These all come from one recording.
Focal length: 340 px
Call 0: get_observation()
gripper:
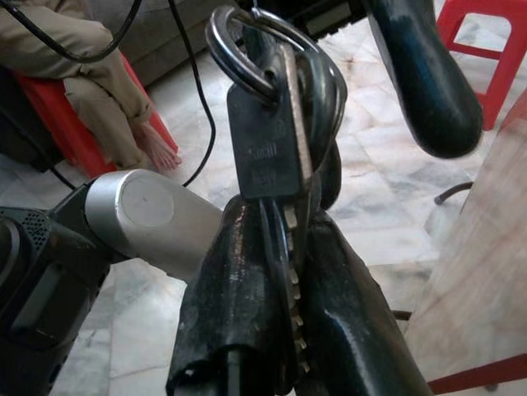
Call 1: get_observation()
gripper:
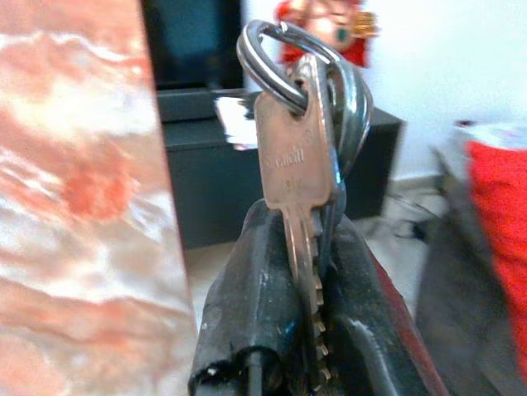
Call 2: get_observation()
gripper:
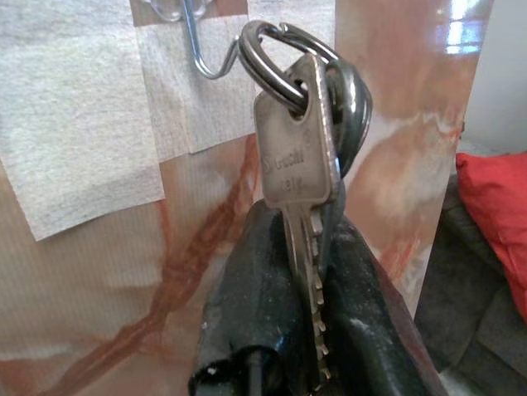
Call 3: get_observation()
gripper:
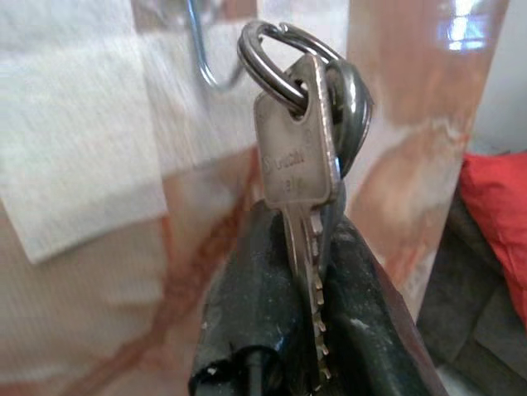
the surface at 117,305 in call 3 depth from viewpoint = 96 millimetres
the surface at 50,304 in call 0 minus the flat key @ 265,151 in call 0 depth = 164 millimetres
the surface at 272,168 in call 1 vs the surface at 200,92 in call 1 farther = the surface at 200,92 in call 1
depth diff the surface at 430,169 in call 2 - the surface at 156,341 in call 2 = 67 millimetres
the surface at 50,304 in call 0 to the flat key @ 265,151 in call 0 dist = 237 millimetres
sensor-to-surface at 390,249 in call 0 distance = 926 millimetres
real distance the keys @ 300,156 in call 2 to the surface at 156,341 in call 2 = 88 millimetres
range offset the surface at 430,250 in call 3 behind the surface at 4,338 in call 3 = 131 millimetres
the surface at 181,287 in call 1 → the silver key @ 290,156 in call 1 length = 193 millimetres
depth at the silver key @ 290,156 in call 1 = 69 millimetres
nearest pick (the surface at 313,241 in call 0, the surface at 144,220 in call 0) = the surface at 313,241 in call 0
